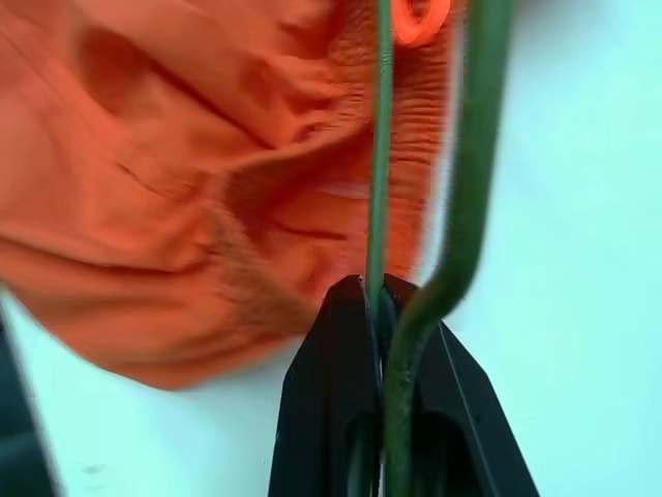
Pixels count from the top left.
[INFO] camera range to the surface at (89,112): 5in
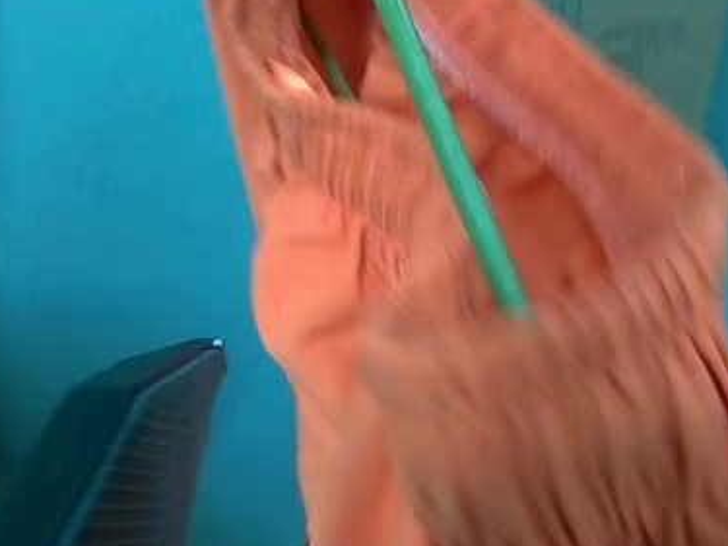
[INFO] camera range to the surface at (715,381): 3in
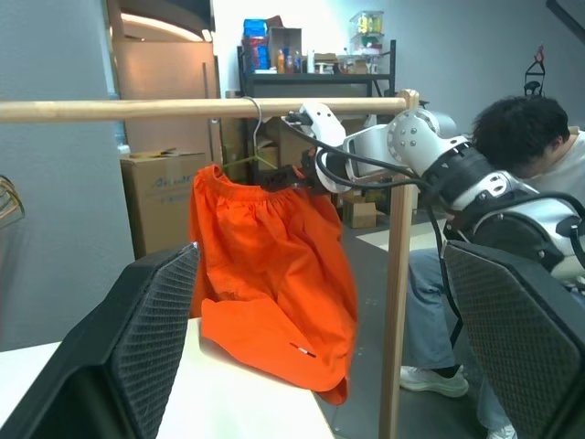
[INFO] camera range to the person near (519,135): 34in
